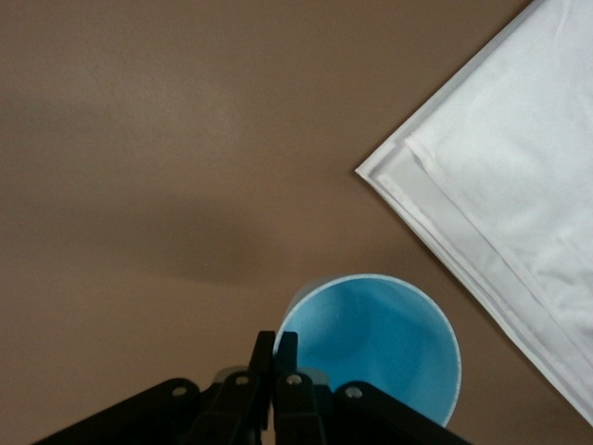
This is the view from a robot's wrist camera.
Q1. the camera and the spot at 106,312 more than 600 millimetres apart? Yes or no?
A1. No

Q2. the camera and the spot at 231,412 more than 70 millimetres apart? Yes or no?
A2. Yes

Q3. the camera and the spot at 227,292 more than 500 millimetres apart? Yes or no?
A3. No

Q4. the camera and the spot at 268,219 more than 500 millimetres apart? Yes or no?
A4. No

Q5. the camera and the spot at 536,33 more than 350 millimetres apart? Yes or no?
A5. No

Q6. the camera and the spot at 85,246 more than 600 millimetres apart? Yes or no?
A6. No

